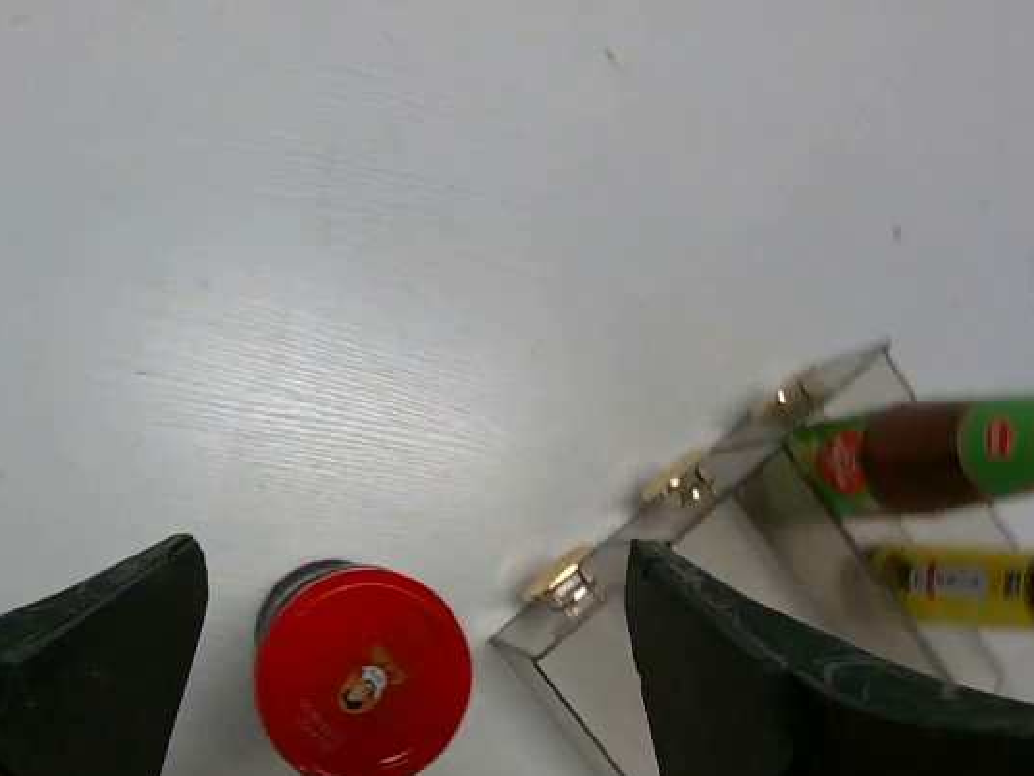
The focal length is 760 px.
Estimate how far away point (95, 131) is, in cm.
35.0
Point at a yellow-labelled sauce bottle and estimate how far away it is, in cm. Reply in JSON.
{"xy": [1004, 588], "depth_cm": 33.5}
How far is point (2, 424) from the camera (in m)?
0.329
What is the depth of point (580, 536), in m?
0.389
